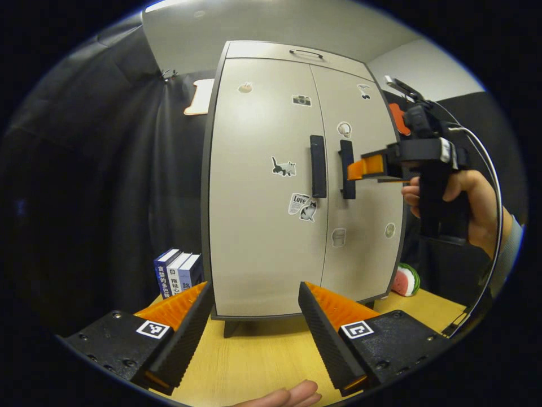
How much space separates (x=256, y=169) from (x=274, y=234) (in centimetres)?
15.3

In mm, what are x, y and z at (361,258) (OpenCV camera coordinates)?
(222, 150, 383)

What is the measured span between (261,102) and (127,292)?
0.980m

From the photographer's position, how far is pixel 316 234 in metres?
0.370

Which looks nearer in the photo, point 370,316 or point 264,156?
point 370,316

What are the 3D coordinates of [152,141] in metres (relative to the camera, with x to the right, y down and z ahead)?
(-0.597, -0.366, 0.729)

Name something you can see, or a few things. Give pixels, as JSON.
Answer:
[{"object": "wooden table", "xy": [262, 356]}, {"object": "watermelon-slice toy", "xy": [406, 280]}]

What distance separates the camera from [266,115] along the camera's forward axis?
352 millimetres

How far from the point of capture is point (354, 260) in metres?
0.382

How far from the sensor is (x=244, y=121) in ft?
1.142

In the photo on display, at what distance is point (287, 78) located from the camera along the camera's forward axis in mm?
357

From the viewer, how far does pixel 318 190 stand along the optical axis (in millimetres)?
335

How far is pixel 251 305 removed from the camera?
14.09 inches

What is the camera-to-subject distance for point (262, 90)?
1.152 ft

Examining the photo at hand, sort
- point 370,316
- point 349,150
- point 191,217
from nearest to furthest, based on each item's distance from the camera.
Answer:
point 370,316, point 349,150, point 191,217

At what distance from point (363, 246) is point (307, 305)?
13.08 inches

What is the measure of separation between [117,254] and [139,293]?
0.841 feet

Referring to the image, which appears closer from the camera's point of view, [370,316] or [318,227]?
[370,316]
